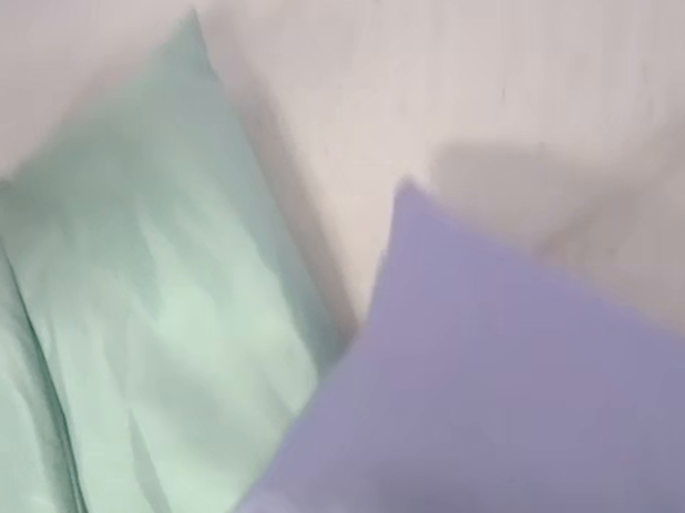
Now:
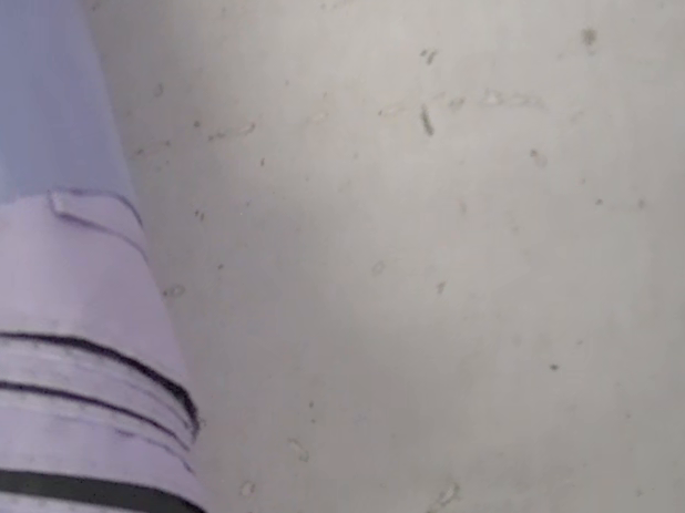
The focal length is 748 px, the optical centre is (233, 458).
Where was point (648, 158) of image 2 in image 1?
out of view
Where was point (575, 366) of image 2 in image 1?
out of view
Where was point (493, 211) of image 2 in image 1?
out of view
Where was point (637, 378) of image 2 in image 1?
out of view
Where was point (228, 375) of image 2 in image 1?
out of view
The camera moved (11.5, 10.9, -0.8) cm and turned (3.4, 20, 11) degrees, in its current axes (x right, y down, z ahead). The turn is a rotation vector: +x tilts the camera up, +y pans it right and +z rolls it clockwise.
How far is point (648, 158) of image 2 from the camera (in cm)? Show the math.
Same point in image 1: out of view, so can't triangulate
Estimated depth ≈ 12.9 cm
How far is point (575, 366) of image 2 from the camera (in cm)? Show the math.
Same point in image 1: out of view, so can't triangulate
Estimated depth ≈ 13.1 cm
